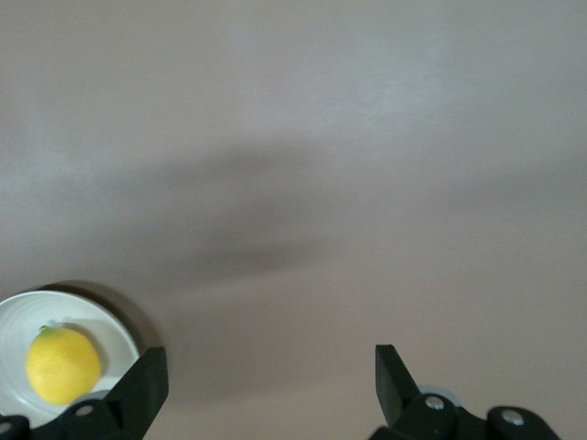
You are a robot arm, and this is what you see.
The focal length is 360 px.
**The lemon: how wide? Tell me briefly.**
The real-world width of the lemon is close to 3.1 inches.

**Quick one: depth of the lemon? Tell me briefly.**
From the lens, the lemon is about 14.7 inches away.

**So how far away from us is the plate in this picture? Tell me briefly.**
From the viewpoint of this photo, the plate is 16.2 inches away.

